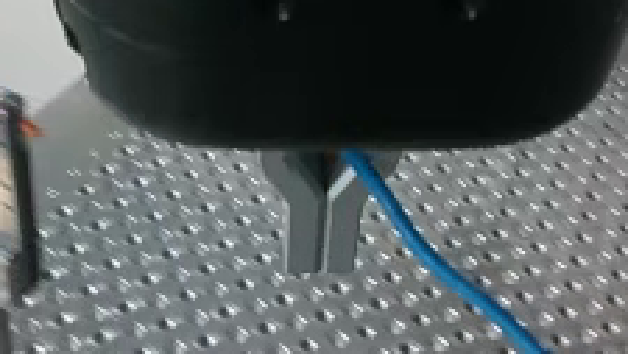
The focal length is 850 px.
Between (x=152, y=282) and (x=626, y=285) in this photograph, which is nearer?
(x=152, y=282)

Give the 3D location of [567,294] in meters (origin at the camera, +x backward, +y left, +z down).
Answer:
(-0.426, -0.124, 0.058)

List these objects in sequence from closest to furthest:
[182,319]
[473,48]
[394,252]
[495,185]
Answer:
[473,48] → [182,319] → [394,252] → [495,185]

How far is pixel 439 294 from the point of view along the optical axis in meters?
0.414

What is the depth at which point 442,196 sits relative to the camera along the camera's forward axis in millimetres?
474

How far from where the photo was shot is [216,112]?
0.299ft

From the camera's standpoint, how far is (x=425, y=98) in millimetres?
91

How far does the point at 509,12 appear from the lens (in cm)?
8.4

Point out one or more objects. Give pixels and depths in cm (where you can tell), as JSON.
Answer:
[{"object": "clip", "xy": [18, 199], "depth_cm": 21.3}, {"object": "blue cable", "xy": [501, 316]}]

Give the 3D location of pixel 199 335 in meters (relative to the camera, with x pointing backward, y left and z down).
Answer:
(-0.369, 0.050, 0.070)

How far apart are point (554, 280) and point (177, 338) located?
192 mm

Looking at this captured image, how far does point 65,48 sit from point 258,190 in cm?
117.0

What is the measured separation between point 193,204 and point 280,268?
0.204 ft

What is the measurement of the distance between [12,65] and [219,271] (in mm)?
1329

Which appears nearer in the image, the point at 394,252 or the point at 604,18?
the point at 604,18

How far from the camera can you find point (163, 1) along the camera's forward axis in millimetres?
80

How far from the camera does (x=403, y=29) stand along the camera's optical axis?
0.275 feet

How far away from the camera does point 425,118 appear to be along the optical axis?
0.305ft
